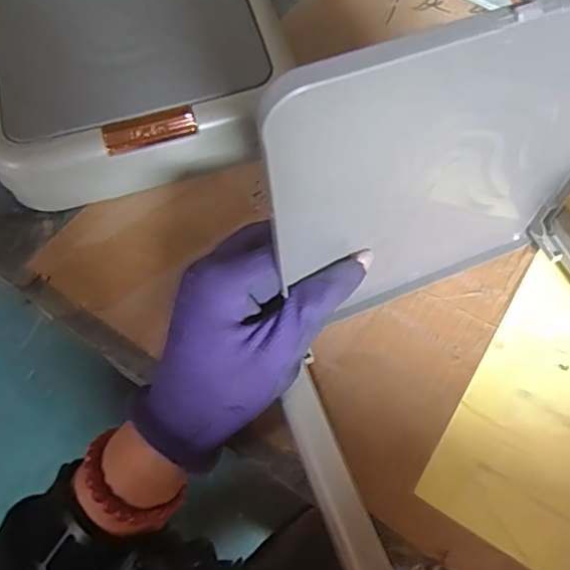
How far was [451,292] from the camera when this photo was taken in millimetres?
361

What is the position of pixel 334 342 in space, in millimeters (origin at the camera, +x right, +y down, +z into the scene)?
(32, 35, 352)

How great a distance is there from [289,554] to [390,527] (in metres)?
0.15

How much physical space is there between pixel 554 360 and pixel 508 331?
0.104ft

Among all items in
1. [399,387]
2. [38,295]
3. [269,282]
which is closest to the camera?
[269,282]

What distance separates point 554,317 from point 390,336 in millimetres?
105

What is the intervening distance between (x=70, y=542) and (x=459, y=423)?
21.5cm

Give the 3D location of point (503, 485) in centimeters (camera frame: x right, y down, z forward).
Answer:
(12.1, 11.0, 31.0)

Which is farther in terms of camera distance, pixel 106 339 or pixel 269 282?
pixel 106 339

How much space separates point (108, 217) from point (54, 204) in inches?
1.67

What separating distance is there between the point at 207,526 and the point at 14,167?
795 mm

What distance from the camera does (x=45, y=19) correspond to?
42.3 cm

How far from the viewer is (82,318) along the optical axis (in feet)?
1.22

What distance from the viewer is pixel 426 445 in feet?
1.06

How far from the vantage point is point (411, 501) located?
312 millimetres

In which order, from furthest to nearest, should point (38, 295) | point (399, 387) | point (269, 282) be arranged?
point (38, 295) > point (399, 387) > point (269, 282)

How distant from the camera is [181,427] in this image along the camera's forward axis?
0.934 ft

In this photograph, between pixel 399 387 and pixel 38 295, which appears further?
pixel 38 295

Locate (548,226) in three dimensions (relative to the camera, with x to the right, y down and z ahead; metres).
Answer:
(0.167, -0.037, 0.347)

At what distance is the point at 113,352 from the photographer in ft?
1.21

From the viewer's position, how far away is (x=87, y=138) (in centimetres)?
37.1

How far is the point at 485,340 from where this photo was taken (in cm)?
34.6
